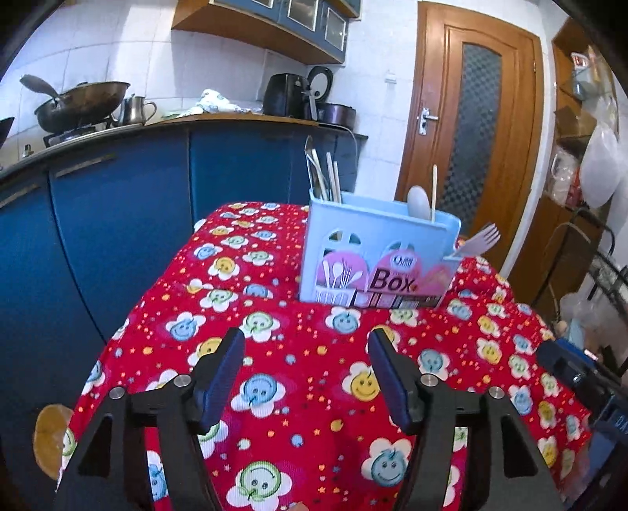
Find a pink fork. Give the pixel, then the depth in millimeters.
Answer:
[480, 240], 227 millimeters

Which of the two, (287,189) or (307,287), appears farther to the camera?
(287,189)

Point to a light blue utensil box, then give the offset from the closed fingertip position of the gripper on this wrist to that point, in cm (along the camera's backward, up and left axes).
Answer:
[377,260], offset (-10.5, 4.4, -6.9)

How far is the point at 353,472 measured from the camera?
0.117 m

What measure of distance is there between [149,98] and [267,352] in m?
1.120

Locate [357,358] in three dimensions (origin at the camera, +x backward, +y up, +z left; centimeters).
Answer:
(-20.4, -7.9, -4.4)

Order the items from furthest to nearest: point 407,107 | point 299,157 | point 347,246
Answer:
point 407,107 > point 299,157 > point 347,246

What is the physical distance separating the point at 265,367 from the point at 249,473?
0.091 m

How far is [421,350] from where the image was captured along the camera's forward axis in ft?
0.700

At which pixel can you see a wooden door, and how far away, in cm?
(475, 129), 99.5 cm

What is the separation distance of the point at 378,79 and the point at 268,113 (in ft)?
2.595

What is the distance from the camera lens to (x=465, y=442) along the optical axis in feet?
0.408

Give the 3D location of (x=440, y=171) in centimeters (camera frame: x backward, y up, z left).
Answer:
(-122.7, 59.0, -79.5)

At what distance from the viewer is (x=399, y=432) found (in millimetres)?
142

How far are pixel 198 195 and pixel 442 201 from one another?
1.354 m

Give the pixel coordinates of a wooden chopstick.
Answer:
[433,193]

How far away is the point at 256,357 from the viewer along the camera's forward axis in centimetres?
19.3

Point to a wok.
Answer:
(82,104)

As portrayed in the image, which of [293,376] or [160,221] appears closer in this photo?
[293,376]

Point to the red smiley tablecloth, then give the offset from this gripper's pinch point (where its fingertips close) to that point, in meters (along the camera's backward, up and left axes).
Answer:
(306, 377), offset (-0.053, -0.052, 0.002)

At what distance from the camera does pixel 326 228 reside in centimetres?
22.5

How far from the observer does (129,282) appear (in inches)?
20.10

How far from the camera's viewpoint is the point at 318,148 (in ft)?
3.407
